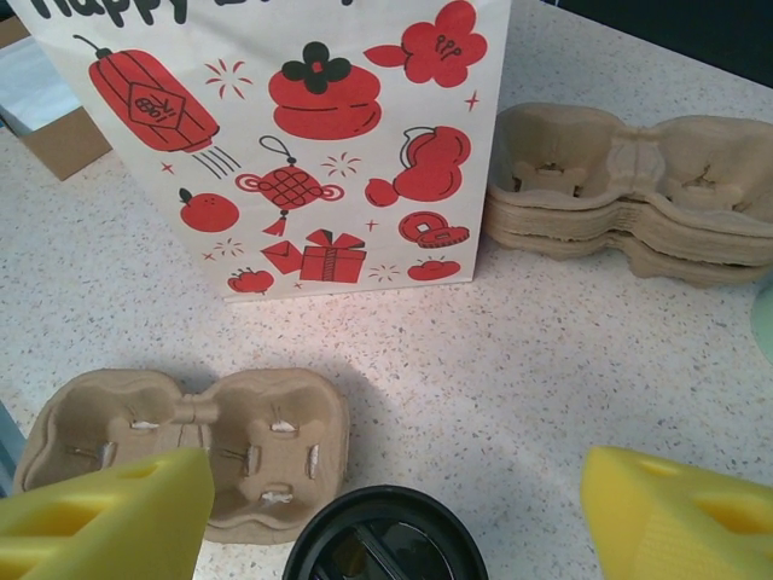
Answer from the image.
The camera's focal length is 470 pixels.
lateral correction for the brown moulded-pulp two-cup carrier seen at (272, 428) = left
the black lid seen at (382, 532) sideways correction (millimeters; count right as positive) = -4
forward gap from the jaw tips along the tool axis to the black lid seen at (382, 532) (millimeters) = 65
forward gap from the jaw tips along the tool axis to the brown moulded-pulp two-cup carrier seen at (272, 428) (millimeters) = 197
